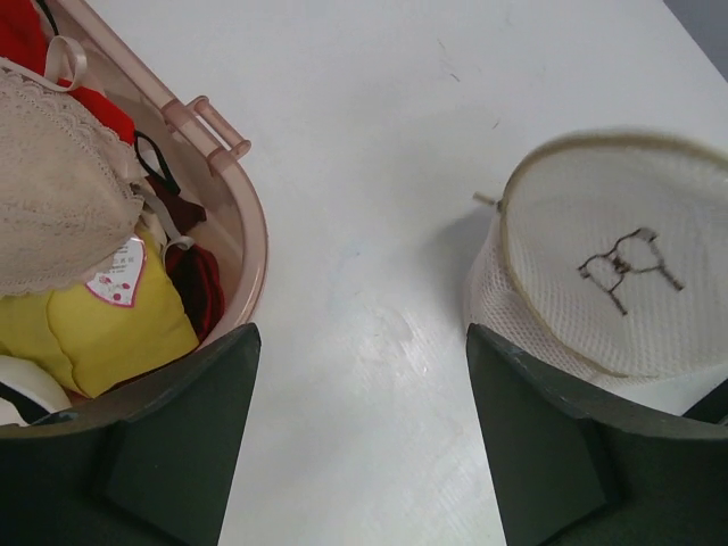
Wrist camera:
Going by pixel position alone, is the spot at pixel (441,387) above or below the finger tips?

The spot at pixel (441,387) appears below the finger tips in the image.

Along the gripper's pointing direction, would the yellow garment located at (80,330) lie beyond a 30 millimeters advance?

Yes.

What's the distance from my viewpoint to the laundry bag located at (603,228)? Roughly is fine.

Around 245 millimeters.

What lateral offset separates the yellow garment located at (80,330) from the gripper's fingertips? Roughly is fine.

Approximately 192 millimeters left.

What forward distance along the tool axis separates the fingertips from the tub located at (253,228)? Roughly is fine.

107 millimeters forward.

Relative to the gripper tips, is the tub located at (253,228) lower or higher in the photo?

The tub located at (253,228) is higher in the photo.

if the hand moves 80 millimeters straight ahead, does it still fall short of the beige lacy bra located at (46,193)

Yes.

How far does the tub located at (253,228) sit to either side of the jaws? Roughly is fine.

Looks like 65 millimeters left.

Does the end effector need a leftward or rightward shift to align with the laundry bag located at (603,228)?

Right, no doubt.

